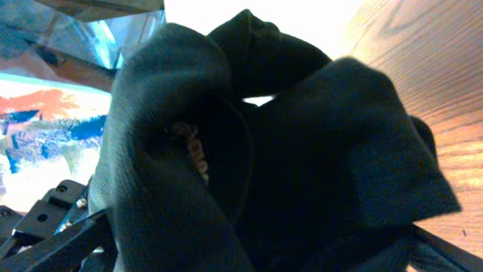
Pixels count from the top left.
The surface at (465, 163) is 0 centimetres above the table.
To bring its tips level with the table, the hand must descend 23 centimetres.
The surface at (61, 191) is 35 centimetres above the table.
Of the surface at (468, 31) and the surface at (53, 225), the surface at (468, 31) is lower.
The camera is 25 centimetres above the table.
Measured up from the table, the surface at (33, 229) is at 36 centimetres.
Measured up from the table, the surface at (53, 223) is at 35 centimetres.
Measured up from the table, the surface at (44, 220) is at 36 centimetres.
